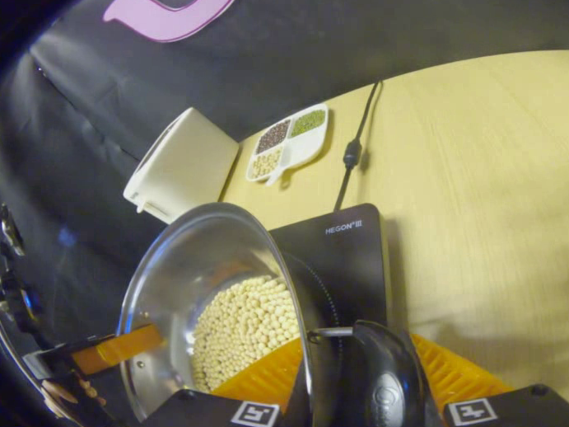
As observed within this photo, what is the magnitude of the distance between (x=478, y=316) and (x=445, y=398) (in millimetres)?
123

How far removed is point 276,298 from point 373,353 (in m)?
0.12

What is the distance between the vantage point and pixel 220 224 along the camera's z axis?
9.12 inches

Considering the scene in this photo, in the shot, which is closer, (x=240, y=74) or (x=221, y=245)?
(x=221, y=245)

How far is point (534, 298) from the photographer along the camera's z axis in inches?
4.59

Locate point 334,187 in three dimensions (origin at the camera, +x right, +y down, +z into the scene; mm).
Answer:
(61, -37, 320)

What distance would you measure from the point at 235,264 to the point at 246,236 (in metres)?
0.06

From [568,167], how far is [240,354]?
1.198 ft

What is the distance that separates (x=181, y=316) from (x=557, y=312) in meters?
0.37

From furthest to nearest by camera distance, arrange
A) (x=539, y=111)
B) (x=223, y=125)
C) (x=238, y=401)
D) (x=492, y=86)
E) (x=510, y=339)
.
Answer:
(x=223, y=125) → (x=492, y=86) → (x=539, y=111) → (x=510, y=339) → (x=238, y=401)

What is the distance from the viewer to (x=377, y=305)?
15.3 centimetres

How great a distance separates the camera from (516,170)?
6.84 inches

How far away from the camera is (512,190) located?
169 mm

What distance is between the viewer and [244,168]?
1.669ft

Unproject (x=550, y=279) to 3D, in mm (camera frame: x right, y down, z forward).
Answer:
(190, 55, 113)

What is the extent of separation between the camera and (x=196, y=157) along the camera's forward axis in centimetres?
46.7

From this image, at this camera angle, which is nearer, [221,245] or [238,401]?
[238,401]

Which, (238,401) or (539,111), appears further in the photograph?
(539,111)

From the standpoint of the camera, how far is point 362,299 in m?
0.16

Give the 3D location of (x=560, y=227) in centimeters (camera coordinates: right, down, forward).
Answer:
(21.5, 0.9, 12.3)

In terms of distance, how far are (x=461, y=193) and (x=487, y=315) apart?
5.16 inches

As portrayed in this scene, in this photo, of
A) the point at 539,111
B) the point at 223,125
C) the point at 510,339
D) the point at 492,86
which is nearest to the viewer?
the point at 510,339

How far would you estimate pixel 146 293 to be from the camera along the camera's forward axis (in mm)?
266
